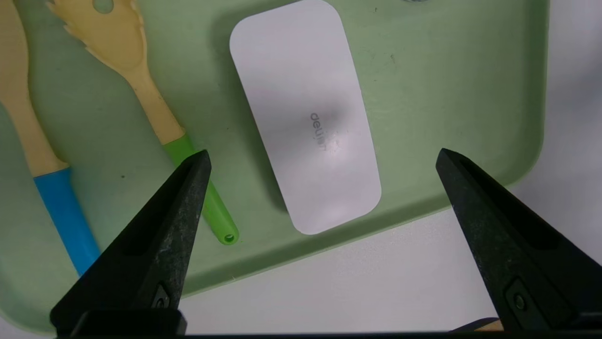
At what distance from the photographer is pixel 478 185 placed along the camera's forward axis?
0.10 meters

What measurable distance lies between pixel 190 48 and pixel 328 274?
0.605ft

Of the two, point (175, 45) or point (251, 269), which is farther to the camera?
point (251, 269)

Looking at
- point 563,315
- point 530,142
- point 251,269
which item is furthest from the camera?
point 530,142

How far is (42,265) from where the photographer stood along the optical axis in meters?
0.19

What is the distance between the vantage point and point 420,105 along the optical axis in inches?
8.31

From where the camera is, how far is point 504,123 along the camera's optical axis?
0.23 m

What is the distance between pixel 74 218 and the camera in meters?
0.17

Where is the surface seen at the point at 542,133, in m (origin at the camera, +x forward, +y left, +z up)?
(0.235, -0.191, 0.026)

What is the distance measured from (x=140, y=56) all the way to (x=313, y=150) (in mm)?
104

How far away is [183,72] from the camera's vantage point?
6.83 inches

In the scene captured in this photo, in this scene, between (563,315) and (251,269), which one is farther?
(251,269)

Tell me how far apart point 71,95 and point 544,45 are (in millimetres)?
309

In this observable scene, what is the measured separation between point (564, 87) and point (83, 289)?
0.32m

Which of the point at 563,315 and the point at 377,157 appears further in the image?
the point at 377,157

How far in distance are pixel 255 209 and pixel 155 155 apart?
71 millimetres

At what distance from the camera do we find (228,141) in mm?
190

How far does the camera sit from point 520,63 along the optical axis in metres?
0.22

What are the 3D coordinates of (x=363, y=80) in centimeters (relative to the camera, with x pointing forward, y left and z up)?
(19.7, -4.3, 5.6)

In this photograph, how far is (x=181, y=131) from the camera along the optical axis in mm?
172

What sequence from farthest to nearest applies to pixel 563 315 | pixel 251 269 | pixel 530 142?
pixel 530 142 > pixel 251 269 > pixel 563 315

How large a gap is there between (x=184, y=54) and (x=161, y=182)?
7.8 cm

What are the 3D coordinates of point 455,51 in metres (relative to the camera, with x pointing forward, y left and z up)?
(0.205, -0.108, 0.079)
